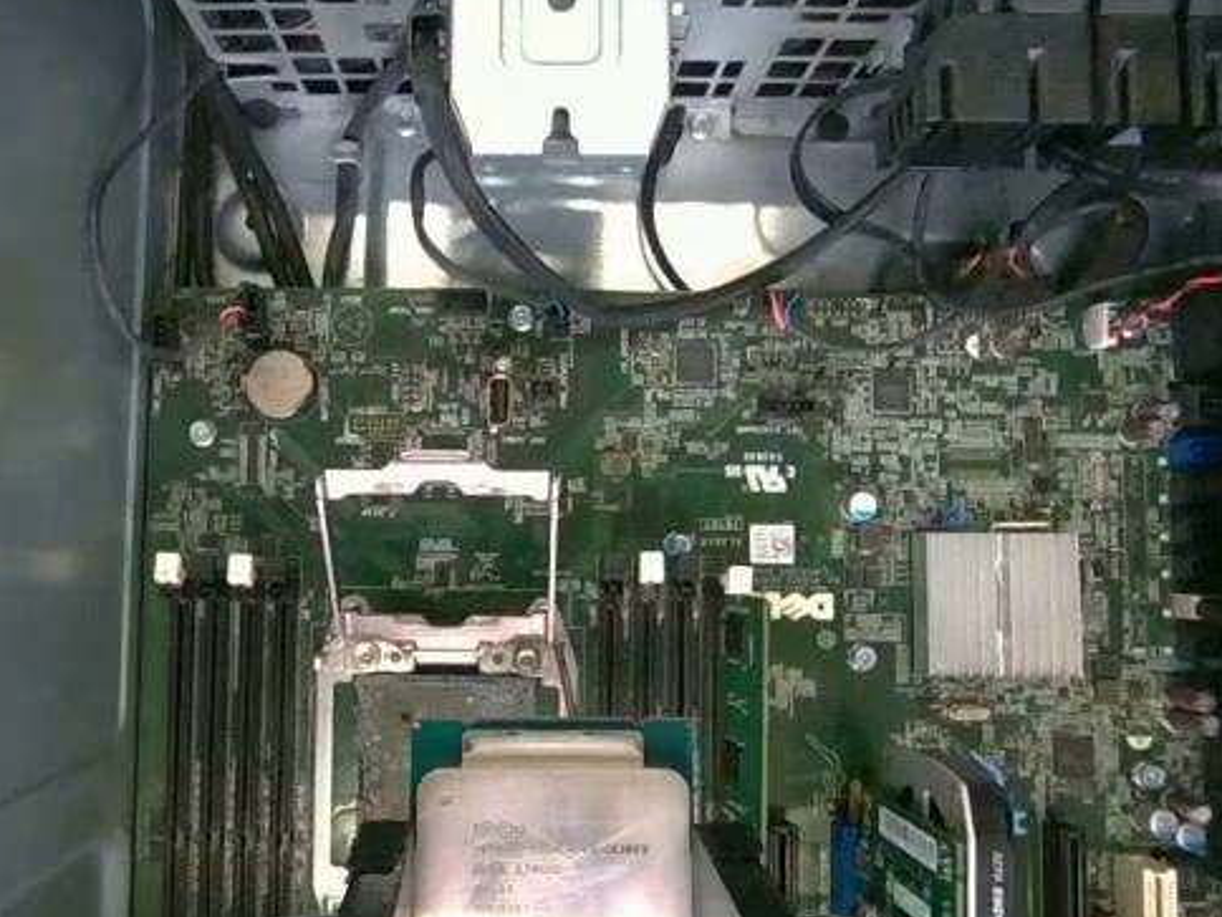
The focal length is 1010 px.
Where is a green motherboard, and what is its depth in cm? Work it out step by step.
Location: (781, 498)
Edges: (141, 608), (1172, 665)
Apparent size = √((1172 - 141)² + (665 - 608)²) = 1033 px
Real size ≈ 30.1 cm
Distance from the camera = focal length × real size / apparent size = 1010 × 30.1 / 1033 = 29.4 cm
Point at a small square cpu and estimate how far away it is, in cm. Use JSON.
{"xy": [549, 890], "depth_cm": 15.4}
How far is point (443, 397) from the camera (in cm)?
29.8
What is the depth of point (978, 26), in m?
0.23
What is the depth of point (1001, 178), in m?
0.28
